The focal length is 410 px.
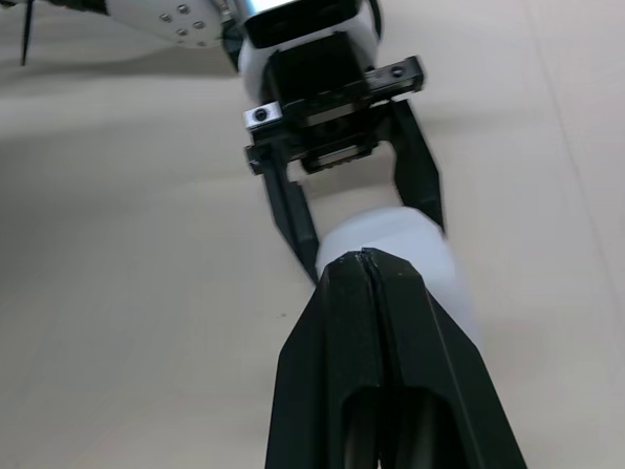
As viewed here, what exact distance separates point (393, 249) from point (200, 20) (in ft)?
0.70

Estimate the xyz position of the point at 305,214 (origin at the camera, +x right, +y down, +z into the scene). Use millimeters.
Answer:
(-3, -8, 175)

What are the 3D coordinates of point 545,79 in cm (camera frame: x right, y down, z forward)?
(15.4, -10.3, 26.4)

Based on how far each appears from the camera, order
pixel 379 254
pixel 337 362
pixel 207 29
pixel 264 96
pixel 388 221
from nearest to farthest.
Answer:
pixel 337 362 → pixel 379 254 → pixel 388 221 → pixel 264 96 → pixel 207 29

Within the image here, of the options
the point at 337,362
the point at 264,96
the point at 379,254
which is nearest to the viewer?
the point at 337,362

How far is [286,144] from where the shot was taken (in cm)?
18.3

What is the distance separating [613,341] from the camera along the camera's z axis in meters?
0.21

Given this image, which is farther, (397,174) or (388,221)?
(397,174)

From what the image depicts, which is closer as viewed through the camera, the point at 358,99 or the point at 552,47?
the point at 358,99

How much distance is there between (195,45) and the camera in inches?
10.65

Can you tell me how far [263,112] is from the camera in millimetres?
175

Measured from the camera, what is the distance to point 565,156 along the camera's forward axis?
0.24m

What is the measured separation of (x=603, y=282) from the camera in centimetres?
21.9

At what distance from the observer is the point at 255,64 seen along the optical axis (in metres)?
0.17

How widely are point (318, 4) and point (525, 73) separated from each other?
0.18 m

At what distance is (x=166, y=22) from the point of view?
0.25m

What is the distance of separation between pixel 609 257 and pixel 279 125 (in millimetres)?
197

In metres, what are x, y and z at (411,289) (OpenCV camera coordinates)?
(0.017, 0.009, 0.071)

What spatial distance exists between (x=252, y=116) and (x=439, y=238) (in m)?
0.10

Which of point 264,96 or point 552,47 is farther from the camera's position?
point 552,47

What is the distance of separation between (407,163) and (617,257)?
14.2 cm

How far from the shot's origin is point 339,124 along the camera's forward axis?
185 millimetres

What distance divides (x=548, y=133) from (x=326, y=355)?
25.2 centimetres
